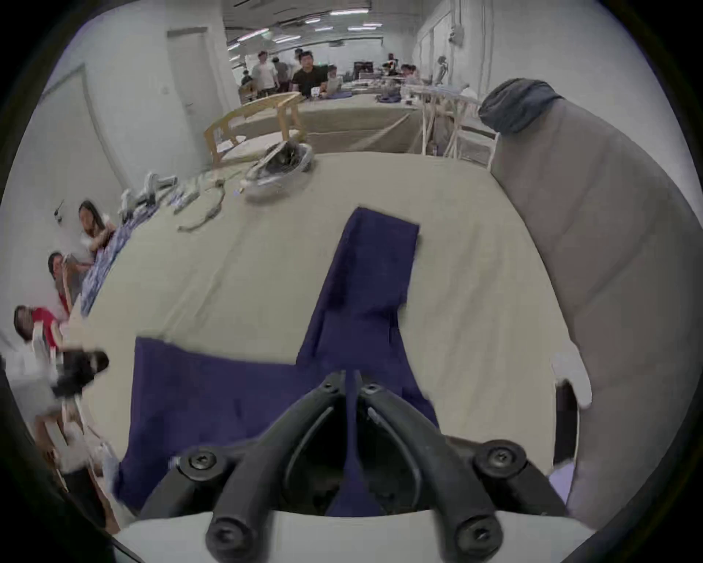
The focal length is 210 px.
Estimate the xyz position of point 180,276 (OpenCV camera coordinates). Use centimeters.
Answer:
(-44.3, -1.5, 42.1)

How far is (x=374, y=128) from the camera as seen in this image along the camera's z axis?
1437 mm

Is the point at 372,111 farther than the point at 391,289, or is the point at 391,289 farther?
the point at 372,111

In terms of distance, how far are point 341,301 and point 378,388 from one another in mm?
267

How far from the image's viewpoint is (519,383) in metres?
0.246

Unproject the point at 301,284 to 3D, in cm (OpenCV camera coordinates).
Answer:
(-9.3, 0.4, 38.3)

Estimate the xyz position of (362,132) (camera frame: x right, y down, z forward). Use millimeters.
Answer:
(95, -1272, 1478)

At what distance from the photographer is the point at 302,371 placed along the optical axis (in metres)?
0.288

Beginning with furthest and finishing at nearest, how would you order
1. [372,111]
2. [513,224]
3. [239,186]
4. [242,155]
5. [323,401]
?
1. [372,111]
2. [242,155]
3. [239,186]
4. [513,224]
5. [323,401]

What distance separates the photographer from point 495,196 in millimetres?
539

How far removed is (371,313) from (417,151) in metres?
1.831

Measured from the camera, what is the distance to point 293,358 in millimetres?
305

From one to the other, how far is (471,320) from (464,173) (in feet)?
1.940

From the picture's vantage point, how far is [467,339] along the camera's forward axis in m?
0.302

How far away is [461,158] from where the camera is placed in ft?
3.517

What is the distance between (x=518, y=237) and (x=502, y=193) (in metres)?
0.227

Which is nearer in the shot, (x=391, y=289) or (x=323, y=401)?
(x=323, y=401)

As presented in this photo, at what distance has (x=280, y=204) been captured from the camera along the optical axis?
1.780 ft

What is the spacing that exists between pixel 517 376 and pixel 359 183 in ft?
2.016

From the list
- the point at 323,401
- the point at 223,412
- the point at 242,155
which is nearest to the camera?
the point at 323,401

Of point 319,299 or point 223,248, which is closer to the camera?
point 319,299

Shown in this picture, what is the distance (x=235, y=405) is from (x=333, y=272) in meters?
0.279

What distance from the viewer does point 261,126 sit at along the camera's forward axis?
1.444 meters
